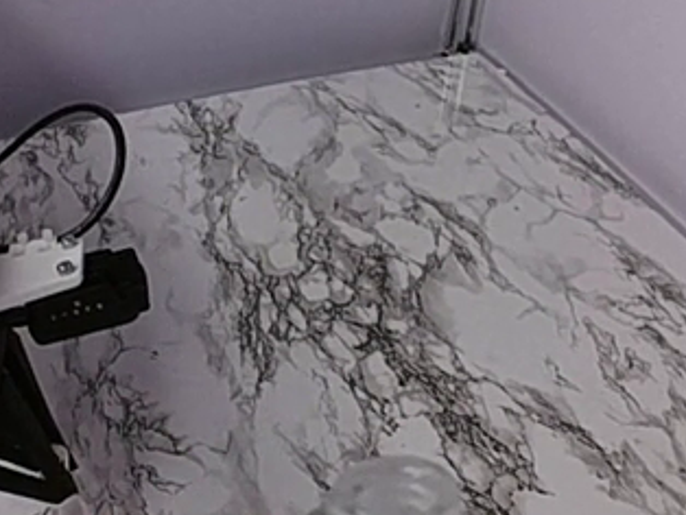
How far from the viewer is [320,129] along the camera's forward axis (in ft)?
2.370

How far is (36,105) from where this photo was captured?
2.395 feet

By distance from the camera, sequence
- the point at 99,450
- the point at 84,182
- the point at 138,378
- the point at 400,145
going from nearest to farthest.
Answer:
the point at 99,450 → the point at 138,378 → the point at 84,182 → the point at 400,145

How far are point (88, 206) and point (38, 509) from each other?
0.284m

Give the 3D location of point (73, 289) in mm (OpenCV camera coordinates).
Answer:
(-109, 13, 293)

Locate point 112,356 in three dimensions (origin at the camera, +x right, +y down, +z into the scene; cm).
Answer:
(-15.9, 6.9, 50.0)

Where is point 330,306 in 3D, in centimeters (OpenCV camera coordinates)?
(-0.9, 3.6, 55.2)

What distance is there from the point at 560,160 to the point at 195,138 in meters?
0.355

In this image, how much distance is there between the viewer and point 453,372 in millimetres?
513

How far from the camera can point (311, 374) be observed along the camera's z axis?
50.4 centimetres

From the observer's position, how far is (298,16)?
81.2 centimetres

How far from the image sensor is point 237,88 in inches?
32.93

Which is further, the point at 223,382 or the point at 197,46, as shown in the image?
the point at 197,46

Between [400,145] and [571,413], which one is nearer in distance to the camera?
[571,413]

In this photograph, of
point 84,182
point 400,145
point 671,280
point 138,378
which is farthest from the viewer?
point 400,145

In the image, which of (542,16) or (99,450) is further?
(542,16)

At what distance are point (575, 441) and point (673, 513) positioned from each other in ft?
0.270

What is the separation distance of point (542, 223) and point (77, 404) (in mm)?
409

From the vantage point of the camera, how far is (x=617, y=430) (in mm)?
480

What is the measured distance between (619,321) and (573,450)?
0.441 ft

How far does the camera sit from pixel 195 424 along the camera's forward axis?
46.6 centimetres

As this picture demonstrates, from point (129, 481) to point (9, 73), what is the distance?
46.1 cm

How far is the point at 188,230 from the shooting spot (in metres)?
0.603
